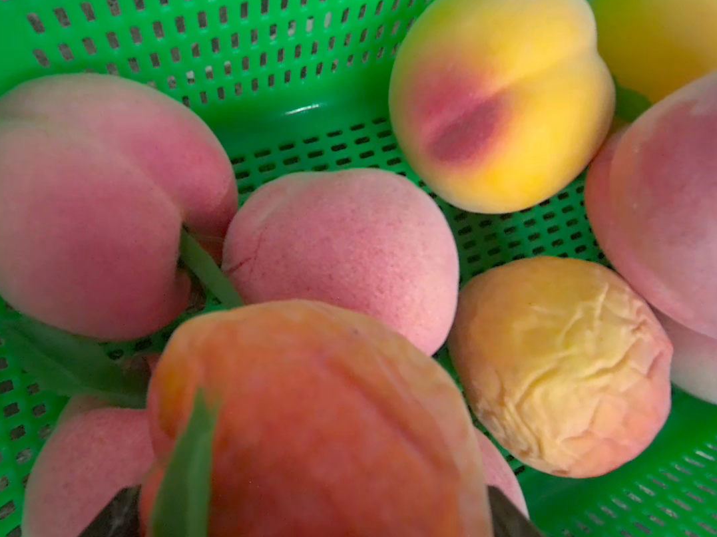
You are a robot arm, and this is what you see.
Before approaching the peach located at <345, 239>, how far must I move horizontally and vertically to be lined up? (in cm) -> right: 1.0 cm, up: 3.9 cm
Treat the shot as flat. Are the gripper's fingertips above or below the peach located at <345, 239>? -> below
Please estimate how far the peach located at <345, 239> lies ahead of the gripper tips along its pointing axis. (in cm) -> 4.2 cm
